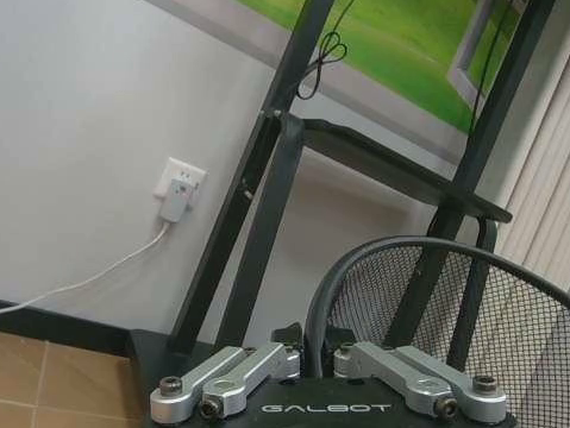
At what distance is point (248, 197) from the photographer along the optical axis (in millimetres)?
881

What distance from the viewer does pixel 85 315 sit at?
95.6cm

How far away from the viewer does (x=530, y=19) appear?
1.09 metres

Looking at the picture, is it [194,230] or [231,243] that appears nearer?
[231,243]

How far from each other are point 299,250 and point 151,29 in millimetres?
565

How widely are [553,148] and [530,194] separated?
13.0 cm

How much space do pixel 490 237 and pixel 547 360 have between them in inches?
21.55

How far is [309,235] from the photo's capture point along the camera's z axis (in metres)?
1.11

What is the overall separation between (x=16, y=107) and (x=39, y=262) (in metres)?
0.29

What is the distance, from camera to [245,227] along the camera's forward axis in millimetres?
1037

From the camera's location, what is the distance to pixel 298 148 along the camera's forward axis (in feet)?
2.56

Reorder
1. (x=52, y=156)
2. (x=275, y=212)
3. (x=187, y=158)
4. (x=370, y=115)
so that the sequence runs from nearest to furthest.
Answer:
(x=275, y=212) < (x=52, y=156) < (x=187, y=158) < (x=370, y=115)

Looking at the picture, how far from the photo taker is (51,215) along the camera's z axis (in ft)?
2.94

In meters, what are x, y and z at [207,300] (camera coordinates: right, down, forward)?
(-0.149, 0.167, 0.900)

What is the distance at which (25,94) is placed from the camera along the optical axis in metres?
0.84

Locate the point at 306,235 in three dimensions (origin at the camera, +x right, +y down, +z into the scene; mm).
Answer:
(50, 53, 1111)

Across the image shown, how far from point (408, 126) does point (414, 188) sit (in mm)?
236

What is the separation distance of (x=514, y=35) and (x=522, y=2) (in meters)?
0.18

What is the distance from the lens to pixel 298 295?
113.3cm

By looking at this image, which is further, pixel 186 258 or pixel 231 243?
pixel 186 258

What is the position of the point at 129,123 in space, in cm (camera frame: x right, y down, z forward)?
(-30.4, -17.7, 91.9)

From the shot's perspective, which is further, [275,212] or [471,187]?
[471,187]

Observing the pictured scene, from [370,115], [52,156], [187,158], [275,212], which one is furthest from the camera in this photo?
[370,115]
